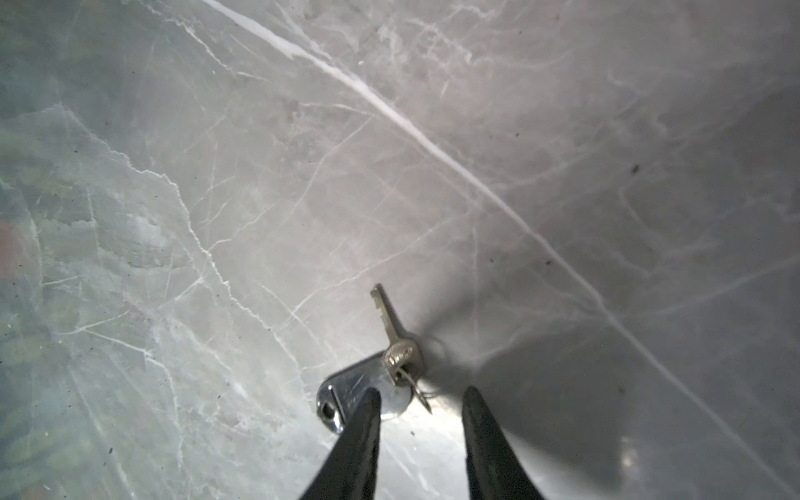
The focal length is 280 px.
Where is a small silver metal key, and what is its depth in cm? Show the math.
Pixel: (404, 363)
Edge pixels: (383, 354), (416, 344)
Size in the image = √((416 - 383)² + (354 - 344)²) = 34 px
True size ≈ 1.4 cm
Depth = focal length · true size / size in the image = 280 · 1.4 / 34 = 11.5 cm
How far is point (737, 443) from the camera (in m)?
0.073
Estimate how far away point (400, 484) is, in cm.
11.2
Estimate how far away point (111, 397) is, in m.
0.197
